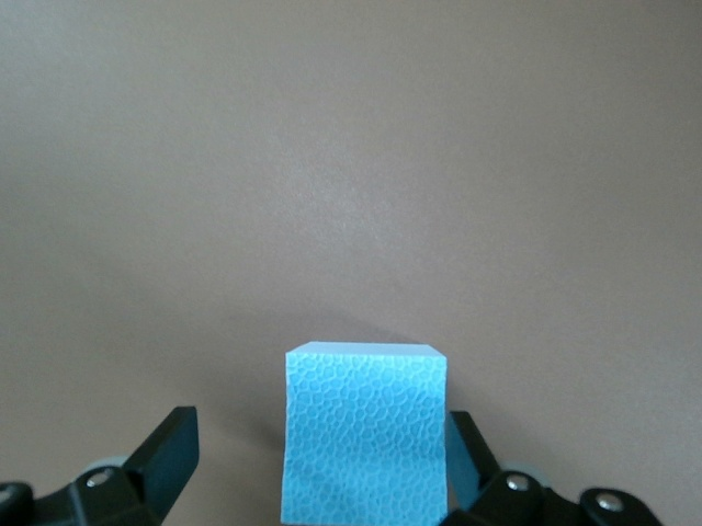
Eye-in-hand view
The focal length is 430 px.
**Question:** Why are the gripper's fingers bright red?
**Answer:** They aren't red; they're black.

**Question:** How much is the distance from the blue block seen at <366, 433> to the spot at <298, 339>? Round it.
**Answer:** 7 cm

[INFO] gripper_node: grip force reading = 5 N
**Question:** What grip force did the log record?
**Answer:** The log recorded a grip force of 5 N.

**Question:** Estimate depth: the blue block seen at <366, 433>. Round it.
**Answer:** 15 cm

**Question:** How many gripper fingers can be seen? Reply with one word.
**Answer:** Two

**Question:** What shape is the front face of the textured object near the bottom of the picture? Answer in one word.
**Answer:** Rectangle

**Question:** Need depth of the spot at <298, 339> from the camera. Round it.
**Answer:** 22 cm

